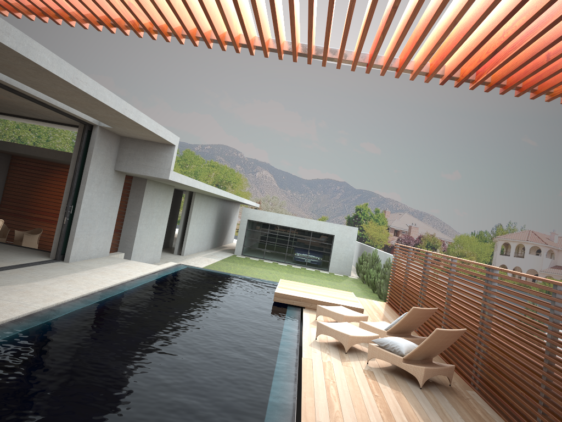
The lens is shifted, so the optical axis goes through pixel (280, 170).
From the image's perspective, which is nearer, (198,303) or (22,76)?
(22,76)

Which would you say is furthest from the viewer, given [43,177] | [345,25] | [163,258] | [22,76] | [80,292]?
[163,258]

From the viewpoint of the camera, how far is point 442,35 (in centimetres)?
279

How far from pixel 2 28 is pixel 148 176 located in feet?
25.3

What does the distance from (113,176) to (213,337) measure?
23.3 ft

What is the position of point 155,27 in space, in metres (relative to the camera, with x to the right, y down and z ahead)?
(-0.90, -1.03, 3.50)

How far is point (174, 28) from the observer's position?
3490 millimetres

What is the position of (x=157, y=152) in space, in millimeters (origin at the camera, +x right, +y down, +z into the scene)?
(-3266, -470, 12856)

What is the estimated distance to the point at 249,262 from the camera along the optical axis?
24874 millimetres

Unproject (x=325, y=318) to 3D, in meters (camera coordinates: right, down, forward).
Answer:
(0.91, 3.07, 10.02)

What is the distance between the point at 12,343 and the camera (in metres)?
5.40

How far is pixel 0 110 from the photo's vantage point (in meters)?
12.1

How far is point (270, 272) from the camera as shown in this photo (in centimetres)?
2224

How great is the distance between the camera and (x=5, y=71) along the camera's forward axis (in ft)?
23.2

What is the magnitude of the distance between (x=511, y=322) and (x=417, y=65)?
4111 mm

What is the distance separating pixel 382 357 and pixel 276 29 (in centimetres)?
545

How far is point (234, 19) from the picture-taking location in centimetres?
333

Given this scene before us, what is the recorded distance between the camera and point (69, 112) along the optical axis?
10155 mm

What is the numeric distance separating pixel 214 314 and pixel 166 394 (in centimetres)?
391

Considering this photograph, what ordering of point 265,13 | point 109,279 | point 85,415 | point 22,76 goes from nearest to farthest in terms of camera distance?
point 265,13 → point 85,415 → point 22,76 → point 109,279

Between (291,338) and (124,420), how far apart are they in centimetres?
416

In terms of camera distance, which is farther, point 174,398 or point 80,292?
point 80,292

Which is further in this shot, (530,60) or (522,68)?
(522,68)
